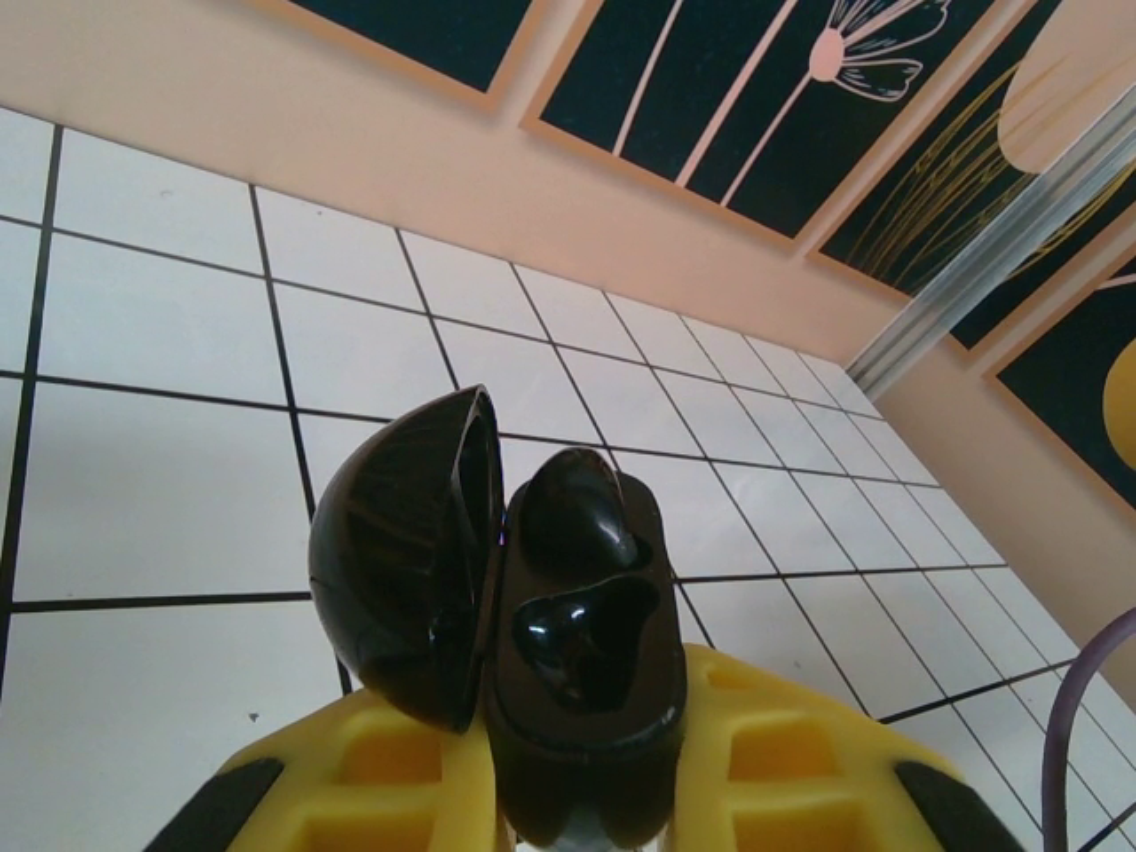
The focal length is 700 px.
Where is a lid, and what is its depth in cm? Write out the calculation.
Location: (403, 551)
Endpoints: (311, 533), (497, 562)
Apparent size = √((497 - 311)² + (562 - 533)²) = 188 px
Real size ≈ 2.1 cm
Distance = focal length · real size / apparent size = 700 · 2.1 / 188 = 7.8 cm
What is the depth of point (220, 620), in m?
0.242
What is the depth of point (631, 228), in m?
0.588
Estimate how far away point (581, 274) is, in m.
0.606
